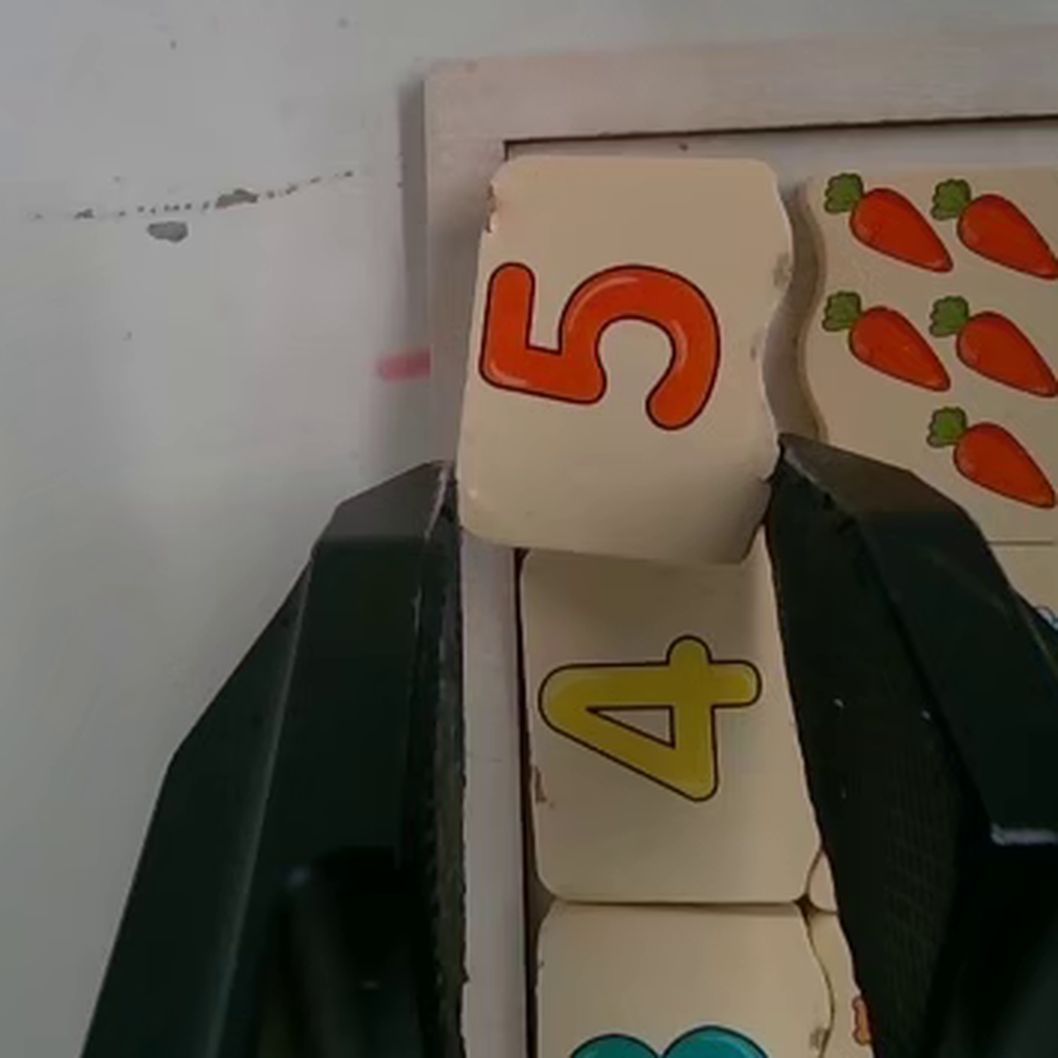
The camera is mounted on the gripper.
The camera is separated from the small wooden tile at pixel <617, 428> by 10 cm.
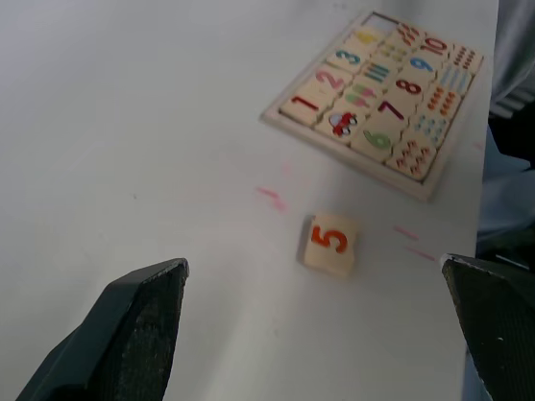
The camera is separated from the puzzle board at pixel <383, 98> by 29 cm.
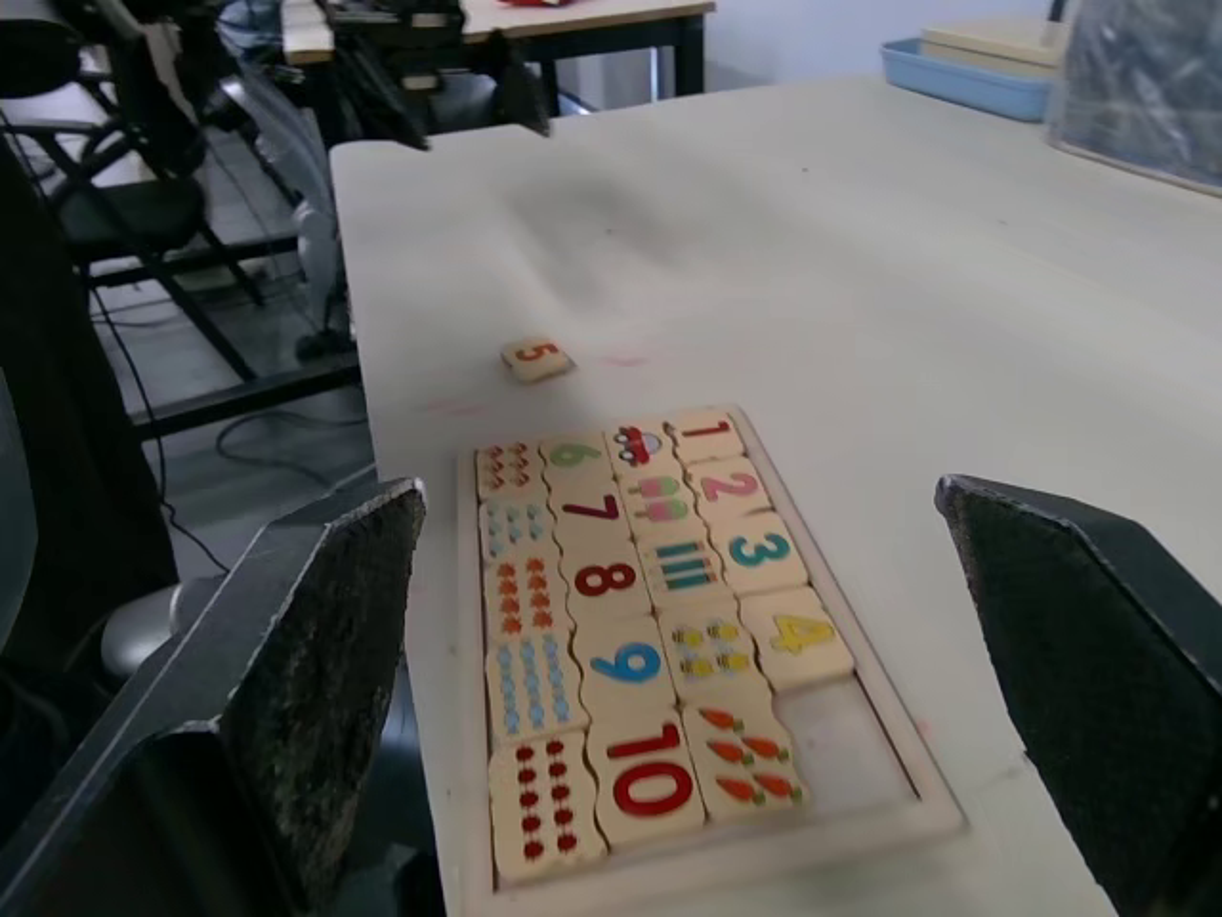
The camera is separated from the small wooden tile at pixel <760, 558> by 26 cm.
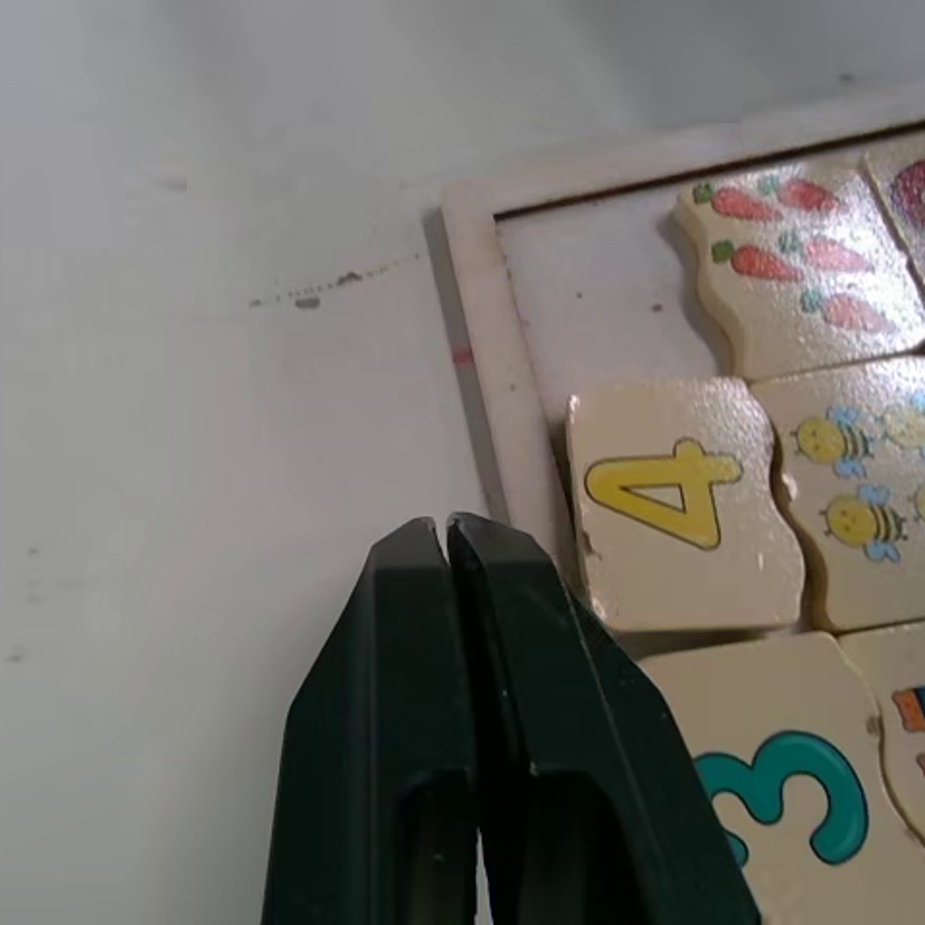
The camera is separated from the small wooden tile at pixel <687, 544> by 10 cm.
